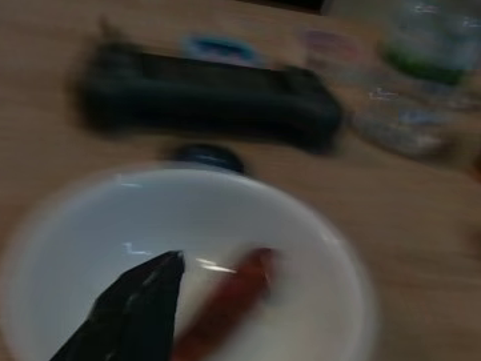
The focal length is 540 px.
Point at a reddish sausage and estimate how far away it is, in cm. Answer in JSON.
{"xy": [220, 313], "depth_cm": 25.3}
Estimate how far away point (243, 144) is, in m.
0.41
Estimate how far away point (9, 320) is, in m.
0.20
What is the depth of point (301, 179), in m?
0.39
